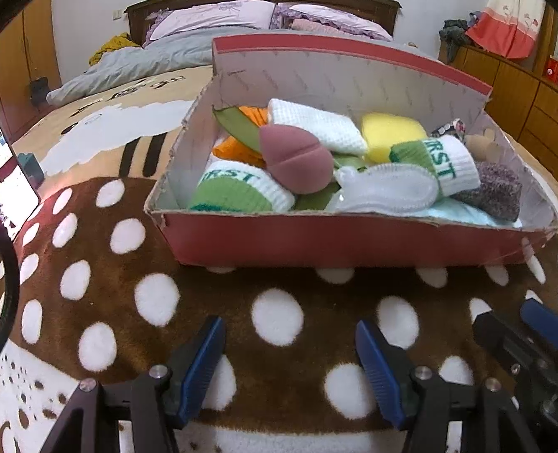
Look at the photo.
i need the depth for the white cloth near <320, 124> 18.5 centimeters
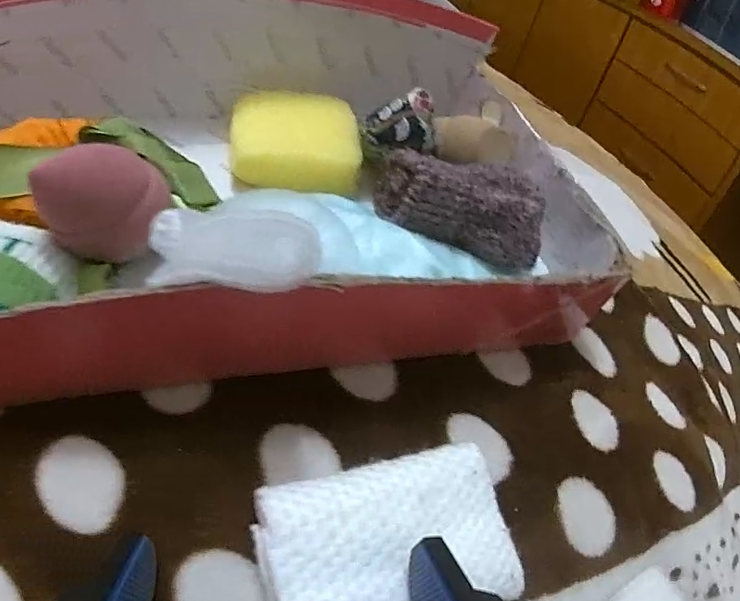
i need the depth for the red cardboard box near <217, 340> 13.1 centimeters
